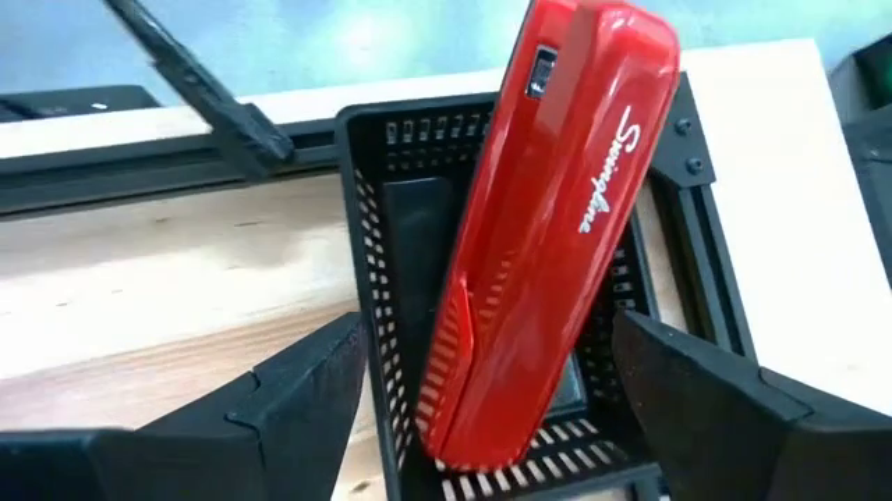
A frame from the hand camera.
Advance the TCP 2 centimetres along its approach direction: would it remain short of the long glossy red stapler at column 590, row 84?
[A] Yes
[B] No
A
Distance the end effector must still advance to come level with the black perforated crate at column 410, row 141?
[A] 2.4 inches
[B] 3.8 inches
B
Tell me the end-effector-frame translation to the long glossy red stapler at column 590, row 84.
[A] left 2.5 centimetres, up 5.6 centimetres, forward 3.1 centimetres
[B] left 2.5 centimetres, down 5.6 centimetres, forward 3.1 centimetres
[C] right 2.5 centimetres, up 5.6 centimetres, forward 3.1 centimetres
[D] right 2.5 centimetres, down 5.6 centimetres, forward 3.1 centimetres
C
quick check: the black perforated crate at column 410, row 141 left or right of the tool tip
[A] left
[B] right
A
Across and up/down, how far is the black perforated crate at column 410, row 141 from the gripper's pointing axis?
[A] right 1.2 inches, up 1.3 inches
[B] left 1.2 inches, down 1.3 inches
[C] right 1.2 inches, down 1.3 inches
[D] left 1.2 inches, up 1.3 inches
D
